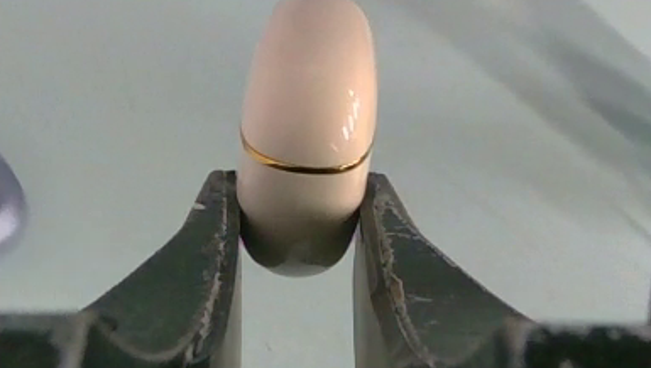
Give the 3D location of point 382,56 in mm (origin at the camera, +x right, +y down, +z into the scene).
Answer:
(37, -83, 468)

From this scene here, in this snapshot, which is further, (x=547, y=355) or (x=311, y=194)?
(x=311, y=194)

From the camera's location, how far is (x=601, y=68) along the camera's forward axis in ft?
1.885

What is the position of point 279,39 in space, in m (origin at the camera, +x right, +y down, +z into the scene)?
(-0.008, -0.024, 0.119)

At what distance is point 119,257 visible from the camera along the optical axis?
1.124 ft

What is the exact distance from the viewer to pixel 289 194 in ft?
0.394

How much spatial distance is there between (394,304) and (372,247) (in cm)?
2.3

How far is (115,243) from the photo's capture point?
0.344 meters

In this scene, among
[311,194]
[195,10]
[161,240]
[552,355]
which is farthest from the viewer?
[195,10]

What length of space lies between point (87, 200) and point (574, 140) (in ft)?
1.126

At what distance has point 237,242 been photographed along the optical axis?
0.410ft

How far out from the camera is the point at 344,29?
4.70 inches

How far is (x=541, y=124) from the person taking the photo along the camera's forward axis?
0.515m

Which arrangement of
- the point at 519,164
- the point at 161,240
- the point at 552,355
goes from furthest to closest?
the point at 519,164, the point at 161,240, the point at 552,355

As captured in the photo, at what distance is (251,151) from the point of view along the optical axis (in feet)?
0.396

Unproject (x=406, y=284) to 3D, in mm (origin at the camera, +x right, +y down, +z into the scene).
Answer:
(10, 12, 91)

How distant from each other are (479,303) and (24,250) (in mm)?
281

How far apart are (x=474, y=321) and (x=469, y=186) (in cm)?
38.8

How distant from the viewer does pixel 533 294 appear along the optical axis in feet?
1.482

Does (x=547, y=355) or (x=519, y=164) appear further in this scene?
(x=519, y=164)

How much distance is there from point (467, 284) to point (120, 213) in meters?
0.284

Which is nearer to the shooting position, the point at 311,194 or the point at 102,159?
the point at 311,194
